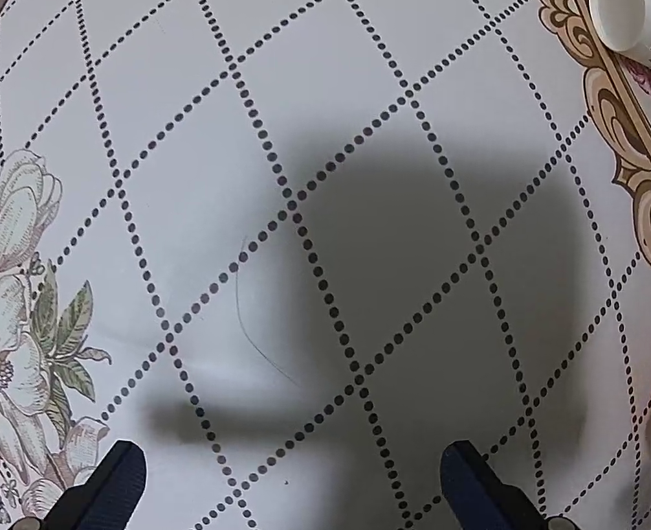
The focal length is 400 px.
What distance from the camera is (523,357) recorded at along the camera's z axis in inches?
5.46

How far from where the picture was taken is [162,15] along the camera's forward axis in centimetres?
14.8

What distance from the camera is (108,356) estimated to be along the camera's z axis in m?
0.135

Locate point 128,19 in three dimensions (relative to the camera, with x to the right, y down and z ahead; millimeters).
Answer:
(-88, -123, 148)

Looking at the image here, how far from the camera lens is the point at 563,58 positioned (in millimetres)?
151

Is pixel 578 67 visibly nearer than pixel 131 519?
No

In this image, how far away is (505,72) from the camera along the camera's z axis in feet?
0.487

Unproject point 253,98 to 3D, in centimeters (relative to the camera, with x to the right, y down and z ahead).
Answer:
(-2.6, -6.6, 14.5)

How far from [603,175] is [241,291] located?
166 millimetres

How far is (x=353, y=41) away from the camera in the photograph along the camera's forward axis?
14.8cm

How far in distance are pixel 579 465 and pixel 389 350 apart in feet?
0.353

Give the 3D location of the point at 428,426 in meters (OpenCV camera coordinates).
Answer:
(0.039, 0.058, 0.136)

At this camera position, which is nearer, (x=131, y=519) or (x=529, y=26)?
(x=131, y=519)

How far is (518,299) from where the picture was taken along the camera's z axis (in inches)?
5.53

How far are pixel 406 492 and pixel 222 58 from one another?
7.42 inches

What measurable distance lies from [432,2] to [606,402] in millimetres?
193

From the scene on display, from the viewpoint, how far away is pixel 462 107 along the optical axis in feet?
0.480

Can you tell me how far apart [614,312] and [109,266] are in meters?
0.212

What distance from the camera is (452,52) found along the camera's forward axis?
149mm

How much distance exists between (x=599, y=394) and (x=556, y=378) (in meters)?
0.028
